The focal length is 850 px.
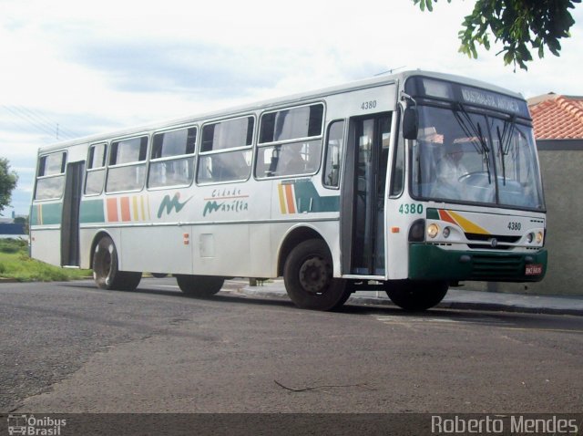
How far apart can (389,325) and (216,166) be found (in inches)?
208

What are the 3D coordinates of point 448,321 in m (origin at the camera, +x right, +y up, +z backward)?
(2.04, -1.34, -10.99)

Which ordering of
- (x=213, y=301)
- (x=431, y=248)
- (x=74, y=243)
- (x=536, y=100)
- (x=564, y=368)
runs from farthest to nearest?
(x=536, y=100)
(x=74, y=243)
(x=213, y=301)
(x=431, y=248)
(x=564, y=368)

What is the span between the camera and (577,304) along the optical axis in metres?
14.9

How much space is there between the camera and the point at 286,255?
42.0ft

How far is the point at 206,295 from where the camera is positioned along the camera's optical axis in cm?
1648

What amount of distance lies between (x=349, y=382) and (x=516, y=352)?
2271 millimetres

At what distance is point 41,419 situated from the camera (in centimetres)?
519

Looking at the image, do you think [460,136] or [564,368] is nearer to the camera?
[564,368]

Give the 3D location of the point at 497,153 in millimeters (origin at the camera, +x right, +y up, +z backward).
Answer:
(2816, 876, -11578)

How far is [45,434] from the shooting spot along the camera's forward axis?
4.88 m

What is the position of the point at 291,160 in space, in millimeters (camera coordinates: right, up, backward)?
(-7, 851, -12688)

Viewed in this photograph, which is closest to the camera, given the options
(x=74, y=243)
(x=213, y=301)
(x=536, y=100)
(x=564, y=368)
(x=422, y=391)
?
(x=422, y=391)

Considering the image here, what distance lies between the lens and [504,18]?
7094 mm

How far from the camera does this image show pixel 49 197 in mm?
19016

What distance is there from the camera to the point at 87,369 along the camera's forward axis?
687 centimetres

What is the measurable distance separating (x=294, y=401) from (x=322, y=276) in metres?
6.29

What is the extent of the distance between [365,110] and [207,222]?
12.9 feet

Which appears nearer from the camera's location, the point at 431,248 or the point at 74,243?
the point at 431,248

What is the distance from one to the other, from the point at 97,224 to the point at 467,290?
7988 mm

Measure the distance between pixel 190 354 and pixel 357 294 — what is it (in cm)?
949

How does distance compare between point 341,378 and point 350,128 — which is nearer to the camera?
point 341,378

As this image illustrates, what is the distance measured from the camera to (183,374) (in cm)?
667
